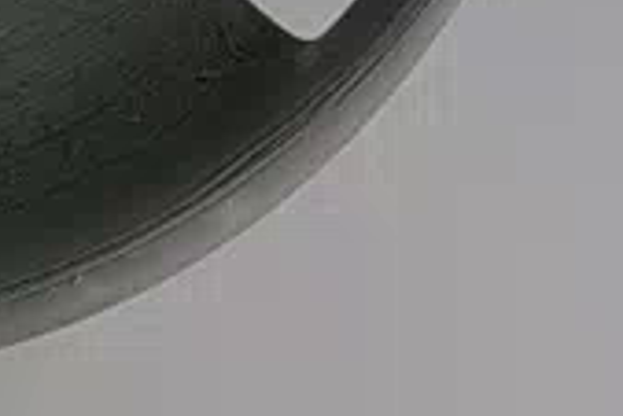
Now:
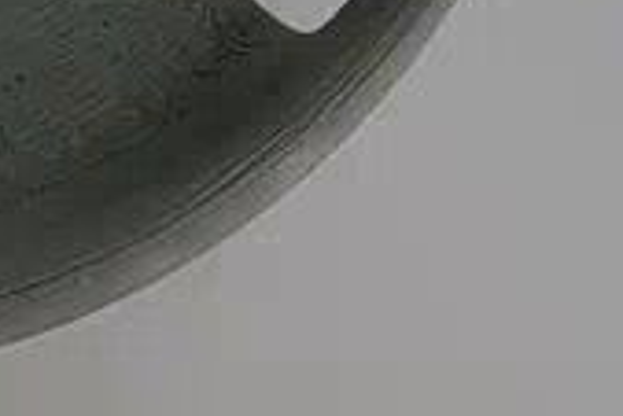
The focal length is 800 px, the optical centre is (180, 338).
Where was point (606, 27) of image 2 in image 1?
[371, 212]
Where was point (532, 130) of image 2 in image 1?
[312, 269]
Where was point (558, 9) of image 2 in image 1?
[342, 195]
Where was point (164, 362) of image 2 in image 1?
[46, 374]
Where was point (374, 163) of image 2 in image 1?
[205, 272]
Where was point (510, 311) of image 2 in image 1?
[278, 381]
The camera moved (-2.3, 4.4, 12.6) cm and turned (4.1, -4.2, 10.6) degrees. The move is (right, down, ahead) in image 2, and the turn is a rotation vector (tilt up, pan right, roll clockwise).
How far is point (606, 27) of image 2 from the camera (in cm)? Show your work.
In image 1: (371, 212)
Lens distortion: small
Without the rotation = (371, 212) rotated by (-4.1, 4.2, -10.6) degrees = (410, 229)
Parallax in y = 229 - 27 = 202 px
Pixels from centre = 229 - 338 = -109 px
Depth = (focal length × move down - pixels from centre × move ahead) / parallax = (800 × 4.4 - (-109) × 12.6) / 202 = (3520 - (-1373.4)) / 202 = 4893.4 / 202 = 24.2 cm
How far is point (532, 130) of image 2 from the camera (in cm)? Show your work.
In image 1: (312, 269)
Lens distortion: small
Without the rotation = (312, 269) rotated by (-4.1, 4.2, -10.6) degrees = (362, 297)
Parallax in x = 362 - 532 = -170 px
Pixels from centre = 362 - 180 = 182 px
Depth = (focal length × move right - pixels from centre × move ahead) / parallax = (800 × (-2.3) - 182 × 12.6) / (-170) = (-1840 - 2293.2) / (-170) = -4133.2 / (-170) = 24.3 cm
